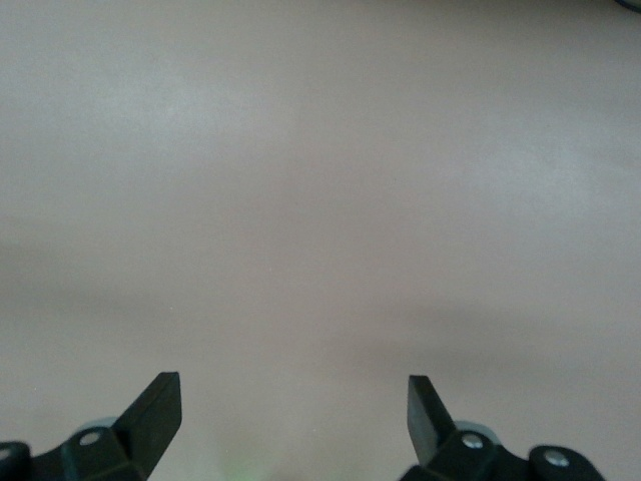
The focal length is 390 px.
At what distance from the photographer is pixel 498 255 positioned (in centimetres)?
61.1

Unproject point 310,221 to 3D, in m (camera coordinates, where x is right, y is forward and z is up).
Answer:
(-0.019, 0.599, 0.031)

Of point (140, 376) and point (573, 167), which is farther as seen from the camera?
point (140, 376)

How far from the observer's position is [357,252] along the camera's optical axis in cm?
60.7

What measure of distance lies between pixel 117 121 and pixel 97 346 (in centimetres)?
35.7

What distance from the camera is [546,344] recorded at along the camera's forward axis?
63.4cm

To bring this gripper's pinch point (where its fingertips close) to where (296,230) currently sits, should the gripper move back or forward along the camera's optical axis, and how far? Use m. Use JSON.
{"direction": "forward", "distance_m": 0.437}

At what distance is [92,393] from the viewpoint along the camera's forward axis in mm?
635

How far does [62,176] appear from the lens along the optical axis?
1.915 ft

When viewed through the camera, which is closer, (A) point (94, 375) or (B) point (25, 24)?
(B) point (25, 24)

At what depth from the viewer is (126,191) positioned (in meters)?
0.588

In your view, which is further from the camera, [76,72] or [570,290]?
[570,290]

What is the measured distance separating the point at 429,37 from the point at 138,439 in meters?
0.609

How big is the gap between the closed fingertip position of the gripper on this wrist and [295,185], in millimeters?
452

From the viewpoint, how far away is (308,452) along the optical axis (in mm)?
656

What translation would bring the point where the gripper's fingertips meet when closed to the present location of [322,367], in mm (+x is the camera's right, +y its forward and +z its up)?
(9, 470, -145)

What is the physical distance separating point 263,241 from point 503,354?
0.433m

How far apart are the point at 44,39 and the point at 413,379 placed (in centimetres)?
69.2

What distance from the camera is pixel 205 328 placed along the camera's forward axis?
24.47 inches

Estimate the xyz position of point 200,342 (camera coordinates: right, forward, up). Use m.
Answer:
(-0.198, 0.625, -0.162)

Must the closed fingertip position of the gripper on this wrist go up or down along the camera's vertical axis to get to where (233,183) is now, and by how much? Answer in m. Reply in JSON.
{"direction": "up", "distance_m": 0.148}

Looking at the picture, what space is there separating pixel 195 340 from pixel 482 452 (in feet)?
1.933

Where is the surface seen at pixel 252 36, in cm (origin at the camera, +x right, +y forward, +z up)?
(-10.2, 55.8, 29.8)

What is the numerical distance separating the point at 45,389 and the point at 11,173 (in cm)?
35.0

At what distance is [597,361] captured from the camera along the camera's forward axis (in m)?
0.639
